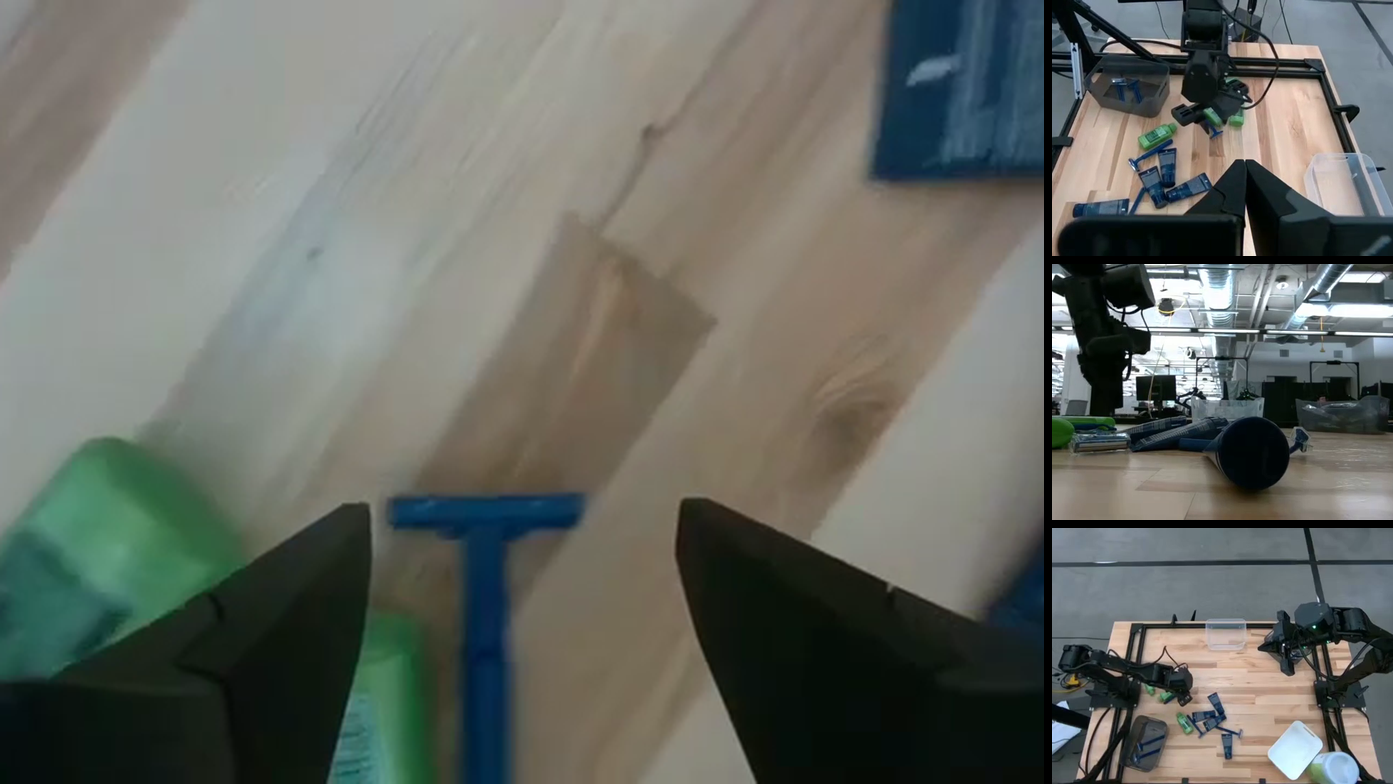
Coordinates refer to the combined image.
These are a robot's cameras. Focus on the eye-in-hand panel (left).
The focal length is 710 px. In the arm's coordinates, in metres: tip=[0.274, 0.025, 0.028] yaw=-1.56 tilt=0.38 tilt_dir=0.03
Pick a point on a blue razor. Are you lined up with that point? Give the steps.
Blue razor: at (481, 599)
Going straight down, the gripper lands at: (518, 497)
Gap right in the picture ≈ -0.008 m
Gap up in the picture ≈ -0.021 m
Picture right, in the arm's axes = (cos(yaw), sin(yaw)) = (cos(-1.56), sin(-1.56)) = (0.011, -1.000)
Picture up, in the arm's axes = (-sin(yaw), cos(yaw)) = (1.000, 0.011)
Move = gap right * picture right + gap up * picture up = -0.008 * (0.011, -1.000) + (-0.021) * (1.000, 0.011) = (-0.021, 0.008) m
Target = tip + move = (0.274, 0.025) + (-0.021, 0.008) = (0.253, 0.033) m
Distance to move = sqrt((-0.021)^2 + 0.008^2) = 0.022 m
Lined up (within 0.02 m)? 0.022 >= 0.02, so no
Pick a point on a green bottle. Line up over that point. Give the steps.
Green bottle: at (53, 577)
Going straight down, the gripper lands at: (518, 497)
Gap right in the picture ≈ -0.085 m
Gap up in the picture ≈ -0.013 m
Picture right, in the arm's axes = (cos(yaw), sin(yaw)) = (cos(-1.56), sin(-1.56)) = (0.011, -1.000)
Picture up, in the arm's axes = (-sin(yaw), cos(yaw)) = (1.000, 0.011)
Move = gap right * picture right + gap up * picture up = -0.085 * (0.011, -1.000) + (-0.013) * (1.000, 0.011) = (-0.014, 0.085) m
Target = tip + move = (0.274, 0.025) + (-0.014, 0.085) = (0.260, 0.110) m
Distance to move = sqrt((-0.014)^2 + 0.085^2) = 0.086 m
Lined up before the move (within 0.02 m)? 0.086 >= 0.02, so no
